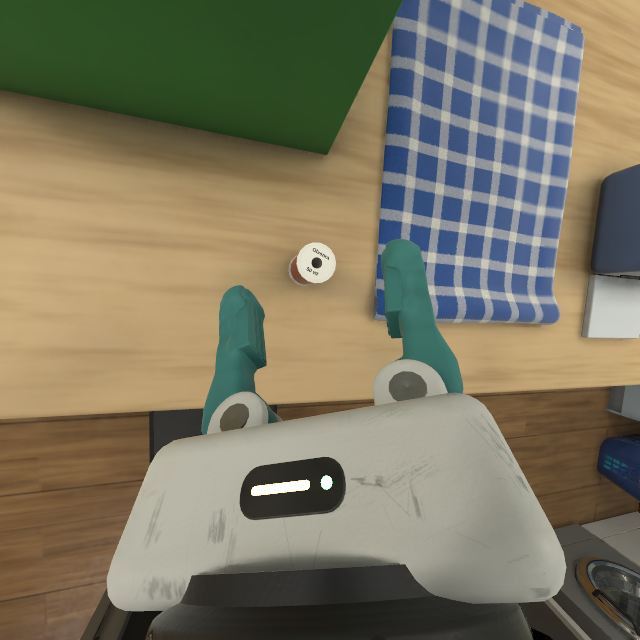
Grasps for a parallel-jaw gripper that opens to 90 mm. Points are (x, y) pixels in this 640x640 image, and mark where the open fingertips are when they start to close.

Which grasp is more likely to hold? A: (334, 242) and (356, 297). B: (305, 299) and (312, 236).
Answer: B

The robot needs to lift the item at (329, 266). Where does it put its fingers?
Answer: [[293, 239], [322, 293]]

